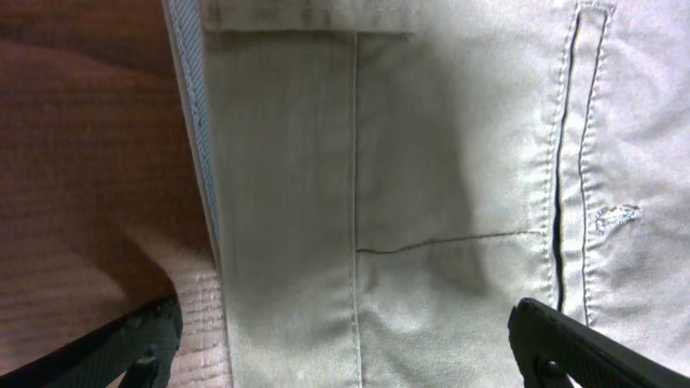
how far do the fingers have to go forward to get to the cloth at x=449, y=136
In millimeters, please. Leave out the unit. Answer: 41
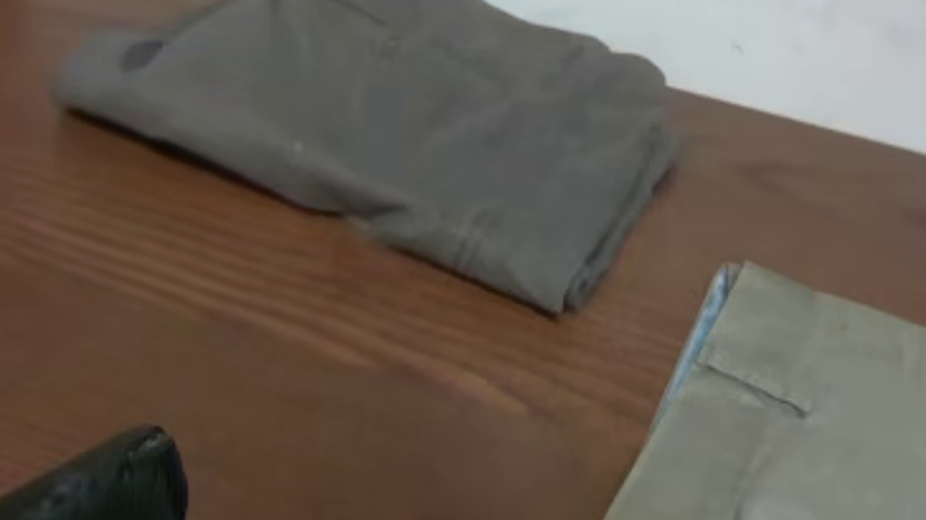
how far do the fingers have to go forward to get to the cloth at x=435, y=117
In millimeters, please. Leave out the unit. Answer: 344
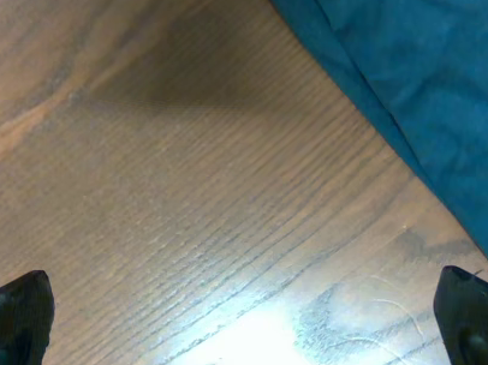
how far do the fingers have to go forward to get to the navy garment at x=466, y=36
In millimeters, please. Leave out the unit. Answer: 168
